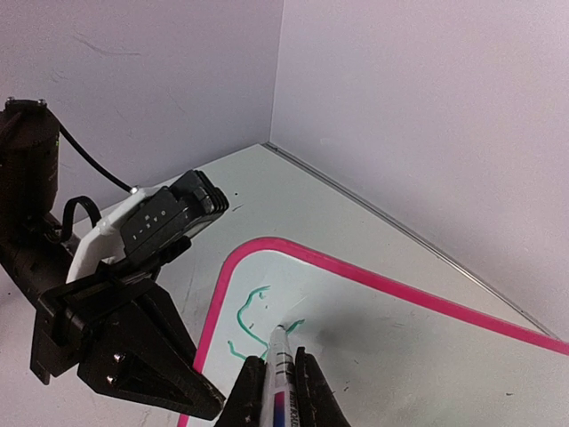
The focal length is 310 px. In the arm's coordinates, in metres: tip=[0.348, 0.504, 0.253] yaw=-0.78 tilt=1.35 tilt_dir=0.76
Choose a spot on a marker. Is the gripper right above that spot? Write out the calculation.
Marker: at (279, 411)
Going straight down, the gripper lands at: (285, 367)
Gap right in the image ~ -0.004 m
Gap up in the image ~ -0.023 m
Image right, in the arm's axes = (cos(yaw), sin(yaw)) = (cos(-0.78), sin(-0.78)) = (0.711, -0.703)
Image up, in the arm's axes = (-sin(yaw), cos(yaw)) = (0.703, 0.711)
Move = gap right * image right + gap up * image up = -0.004 * (0.711, -0.703) + (-0.023) * (0.703, 0.711) = (-0.019, -0.014) m
New position = tip + move = (0.348, 0.504) + (-0.019, -0.014) = (0.329, 0.490) m
Distance to move = sqrt((-0.019)**2 + (-0.014)**2) = 0.024 m
Lined up (within 0.02 m)? 0.024 >= 0.02, so no
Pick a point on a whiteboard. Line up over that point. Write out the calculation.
Whiteboard: at (400, 365)
Going straight down, the gripper lands at: (285, 367)
Gap right in the image ~ 0.059 m
Gap up in the image ~ 0.011 m
Image right, in the arm's axes = (cos(yaw), sin(yaw)) = (cos(-0.78), sin(-0.78)) = (0.711, -0.703)
Image up, in the arm's axes = (-sin(yaw), cos(yaw)) = (0.703, 0.711)
Move = gap right * image right + gap up * image up = 0.059 * (0.711, -0.703) + 0.011 * (0.703, 0.711) = (0.050, -0.034) m
New position = tip + move = (0.348, 0.504) + (0.050, -0.034) = (0.398, 0.470) m
Distance to move = sqrt(0.050**2 + (-0.034)**2) = 0.060 m
Lined up already (within 0.02 m)? 0.060 >= 0.02, so no
